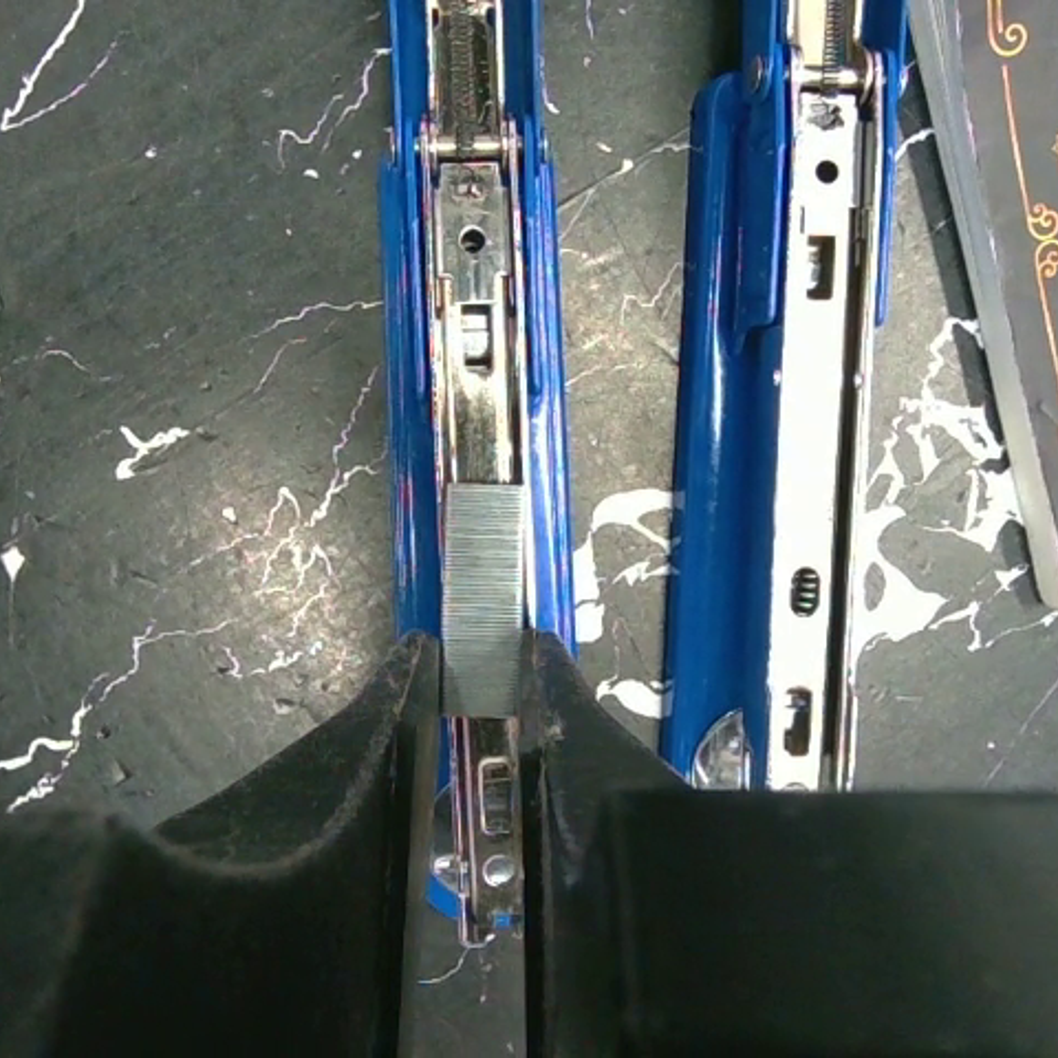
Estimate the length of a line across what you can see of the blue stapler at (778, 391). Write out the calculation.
True span: about 3.5 cm
Edges: (681, 384), (868, 398)
Span in the image = sqrt((868 - 681)^2 + (398 - 384)^2) = 188 px
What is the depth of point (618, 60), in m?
0.178
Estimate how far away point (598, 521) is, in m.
0.190
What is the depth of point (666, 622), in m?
0.194
